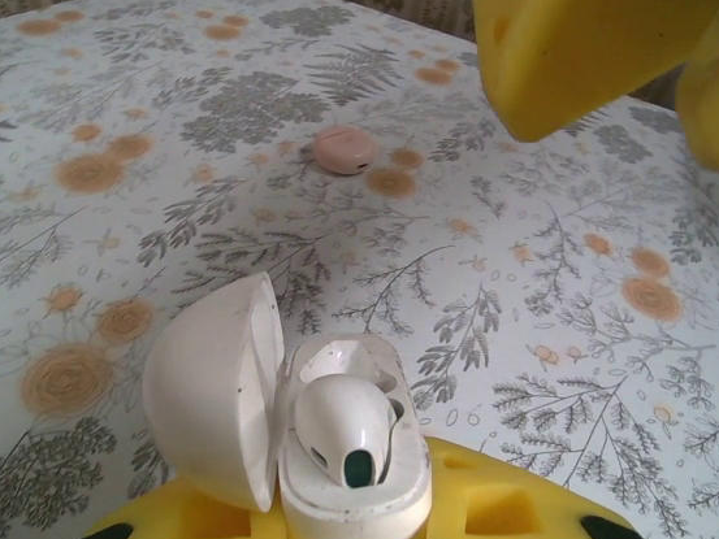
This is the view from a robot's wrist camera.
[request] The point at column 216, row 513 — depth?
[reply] It's roughly 0.066m from the lens.
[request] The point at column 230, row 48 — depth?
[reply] It's roughly 0.533m from the lens.
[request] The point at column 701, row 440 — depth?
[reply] It's roughly 0.272m from the lens.
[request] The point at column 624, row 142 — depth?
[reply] It's roughly 0.510m from the lens.
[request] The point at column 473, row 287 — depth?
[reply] It's roughly 0.331m from the lens.
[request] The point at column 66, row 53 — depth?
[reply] It's roughly 0.474m from the lens.
